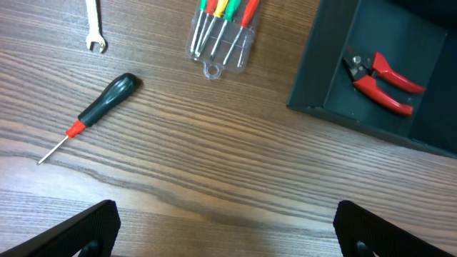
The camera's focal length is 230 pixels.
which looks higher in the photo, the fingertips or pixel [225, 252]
The fingertips.
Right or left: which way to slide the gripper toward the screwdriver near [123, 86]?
left
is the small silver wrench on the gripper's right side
No.
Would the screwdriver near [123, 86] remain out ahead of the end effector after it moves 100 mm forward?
Yes.
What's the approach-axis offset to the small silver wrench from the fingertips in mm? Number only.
200
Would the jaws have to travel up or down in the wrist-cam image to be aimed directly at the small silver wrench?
up
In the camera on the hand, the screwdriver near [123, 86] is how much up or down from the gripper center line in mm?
up 4
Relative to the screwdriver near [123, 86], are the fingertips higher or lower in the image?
Lower.
